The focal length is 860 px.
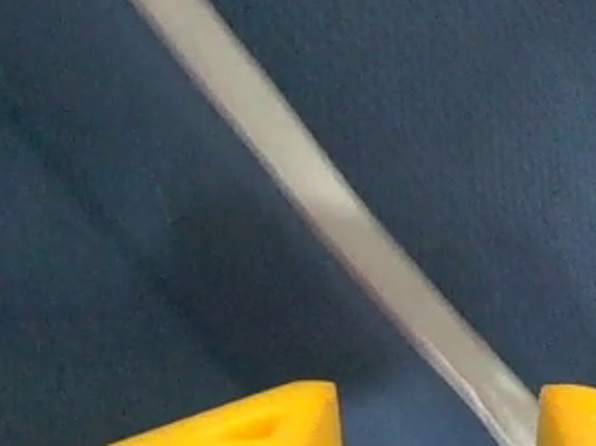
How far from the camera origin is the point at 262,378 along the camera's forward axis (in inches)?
5.05

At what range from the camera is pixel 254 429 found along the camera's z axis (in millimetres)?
84

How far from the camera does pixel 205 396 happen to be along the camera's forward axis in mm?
125

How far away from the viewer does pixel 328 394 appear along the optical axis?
0.295ft

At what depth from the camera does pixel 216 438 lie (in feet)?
0.26
